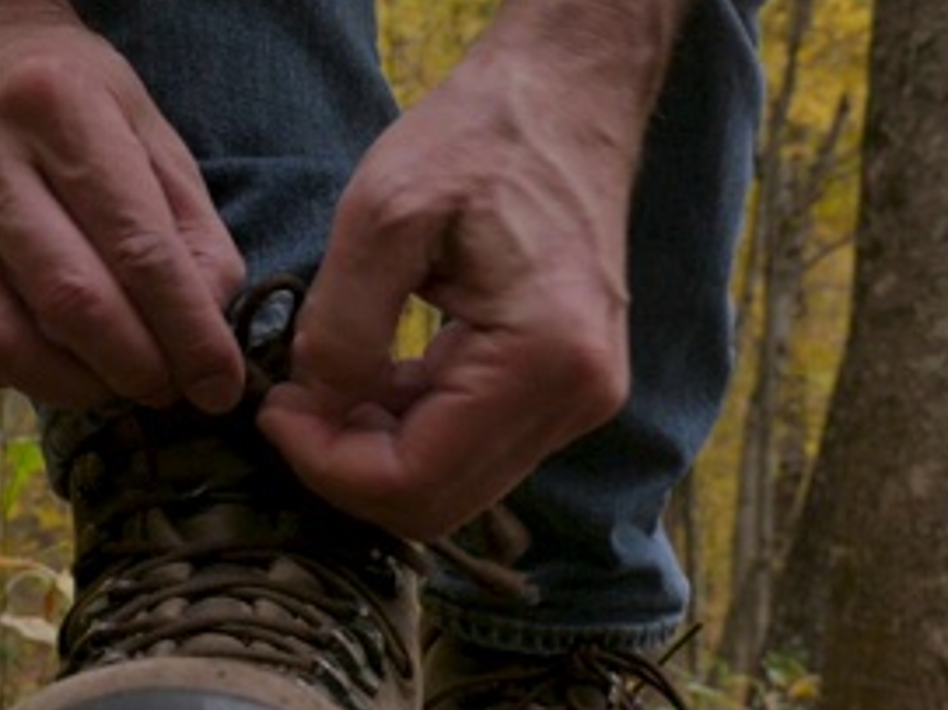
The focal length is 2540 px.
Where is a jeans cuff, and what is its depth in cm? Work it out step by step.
Position in the image: (543, 631)
Opposite edges: (428, 617), (669, 641)
Size in pixels = sqrt((669 - 428)**2 + (641 - 617)**2) = 242 px
True size ~ 8.6 cm
Depth = focal length * true size / size in pixels = 2540 * 8.6 / 242 = 90.3 cm
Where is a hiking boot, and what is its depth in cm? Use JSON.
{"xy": [204, 708], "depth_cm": 62.6}
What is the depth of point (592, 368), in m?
0.654
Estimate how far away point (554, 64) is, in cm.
70.2
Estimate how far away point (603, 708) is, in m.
0.907
